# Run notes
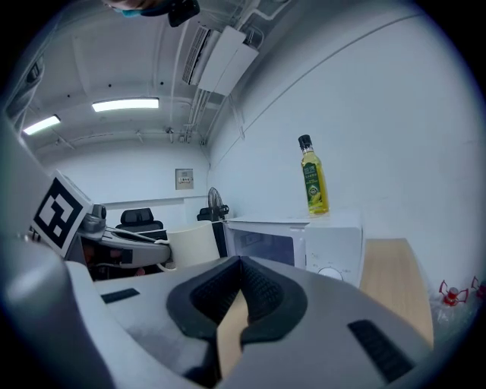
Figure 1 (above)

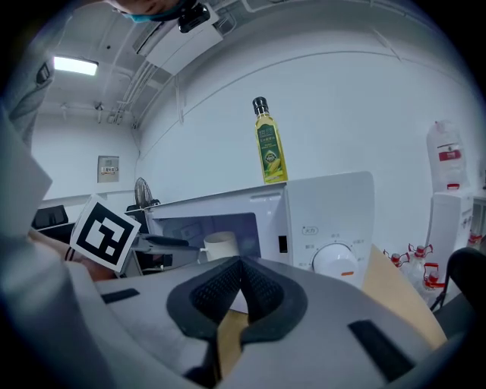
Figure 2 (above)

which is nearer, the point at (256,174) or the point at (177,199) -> point at (256,174)
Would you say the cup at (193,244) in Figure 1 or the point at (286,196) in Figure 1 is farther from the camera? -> point at (286,196) in Figure 1
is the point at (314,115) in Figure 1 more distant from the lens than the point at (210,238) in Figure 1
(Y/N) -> Y.
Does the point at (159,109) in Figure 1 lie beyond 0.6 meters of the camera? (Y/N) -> Y.
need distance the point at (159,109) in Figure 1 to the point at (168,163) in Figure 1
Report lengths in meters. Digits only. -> 1.22
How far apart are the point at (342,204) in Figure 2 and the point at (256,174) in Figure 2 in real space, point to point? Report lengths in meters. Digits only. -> 0.80
